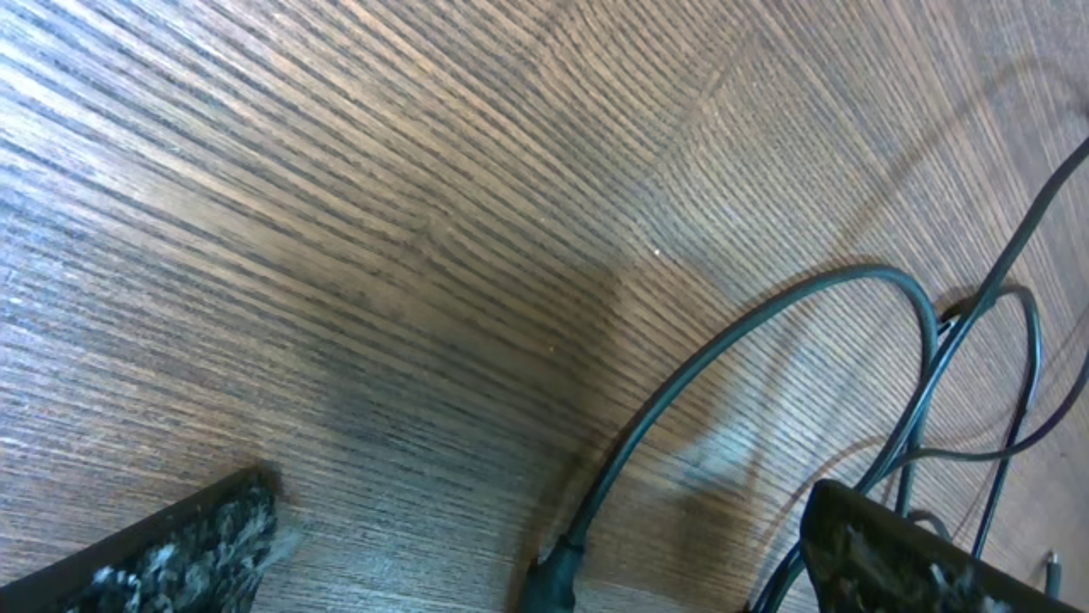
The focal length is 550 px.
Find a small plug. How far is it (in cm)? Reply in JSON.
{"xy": [562, 562], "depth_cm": 13.6}
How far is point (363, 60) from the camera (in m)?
0.088
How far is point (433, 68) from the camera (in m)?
0.093
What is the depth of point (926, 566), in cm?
6.7
